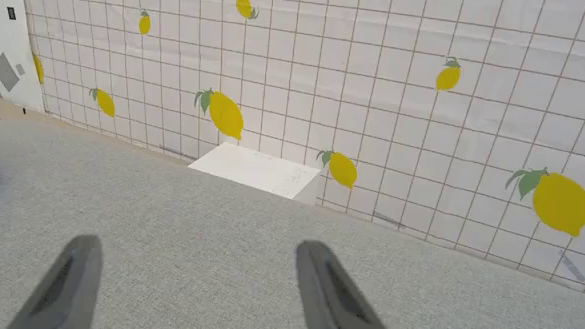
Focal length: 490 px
[INFO] pixel (454, 267) distance from lens: 387 mm
[INFO] depth separation pixel (437, 306) to pixel (543, 179): 488 mm
[INFO] Euclidean pixel (437, 306)–pixel (134, 118): 936 mm
[INFO] sensor-to-pixel (180, 54) distance: 1006 mm
[INFO] pixel (134, 118) camera distance: 1129 mm
[INFO] pixel (420, 48) / pixel (454, 267) distance: 512 mm
[INFO] distance from camera to pixel (420, 48): 828 mm
